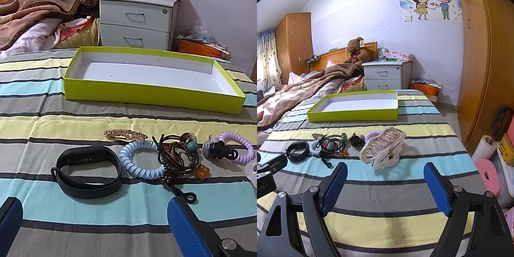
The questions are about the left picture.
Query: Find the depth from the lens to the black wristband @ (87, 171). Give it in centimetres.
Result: 20.5 cm or so.
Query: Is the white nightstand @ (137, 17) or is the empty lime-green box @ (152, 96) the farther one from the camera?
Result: The white nightstand.
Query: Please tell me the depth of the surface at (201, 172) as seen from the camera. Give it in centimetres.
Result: Estimated at 21.4 cm.
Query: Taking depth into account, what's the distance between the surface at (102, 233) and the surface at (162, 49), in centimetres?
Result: I'd say 107.0 cm.
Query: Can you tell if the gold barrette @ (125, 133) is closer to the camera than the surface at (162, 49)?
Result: Yep
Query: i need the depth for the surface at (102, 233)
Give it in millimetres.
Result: 157 mm or so.
